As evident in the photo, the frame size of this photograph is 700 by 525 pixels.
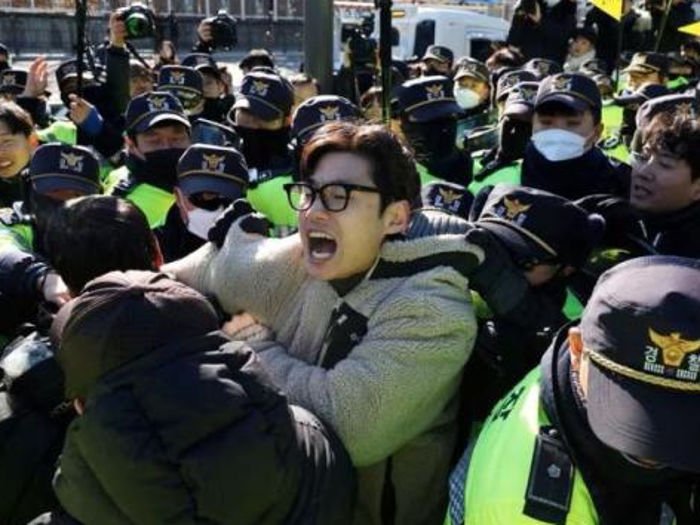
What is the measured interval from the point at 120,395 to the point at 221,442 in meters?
0.17

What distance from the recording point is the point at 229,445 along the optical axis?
3.77ft

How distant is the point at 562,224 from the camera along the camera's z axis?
6.84 feet

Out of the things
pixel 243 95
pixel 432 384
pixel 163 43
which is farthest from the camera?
pixel 163 43

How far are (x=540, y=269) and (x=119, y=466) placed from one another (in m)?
1.41

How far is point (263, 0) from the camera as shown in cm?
2626

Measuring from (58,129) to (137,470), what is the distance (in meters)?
5.00

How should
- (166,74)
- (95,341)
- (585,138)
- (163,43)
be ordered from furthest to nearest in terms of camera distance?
(163,43)
(166,74)
(585,138)
(95,341)

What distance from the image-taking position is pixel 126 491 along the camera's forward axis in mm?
1108

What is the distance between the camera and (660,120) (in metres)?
2.92

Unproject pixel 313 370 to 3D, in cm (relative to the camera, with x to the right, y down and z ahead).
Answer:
(-9, 25, 169)

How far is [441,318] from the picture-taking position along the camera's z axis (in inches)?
66.1

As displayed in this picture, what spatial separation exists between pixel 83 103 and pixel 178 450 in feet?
13.5

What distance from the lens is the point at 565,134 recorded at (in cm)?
318

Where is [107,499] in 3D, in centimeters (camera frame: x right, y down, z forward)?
(-38, 38, 114)

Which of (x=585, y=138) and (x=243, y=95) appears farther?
(x=243, y=95)

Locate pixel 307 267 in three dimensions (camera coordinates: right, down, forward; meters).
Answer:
(-0.11, 0.01, 1.84)

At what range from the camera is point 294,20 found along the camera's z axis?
1060 inches

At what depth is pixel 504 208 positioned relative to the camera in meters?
2.13

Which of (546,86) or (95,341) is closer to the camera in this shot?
(95,341)

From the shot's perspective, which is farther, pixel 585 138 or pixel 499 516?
pixel 585 138

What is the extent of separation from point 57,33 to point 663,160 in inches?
875

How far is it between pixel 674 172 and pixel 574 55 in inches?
258
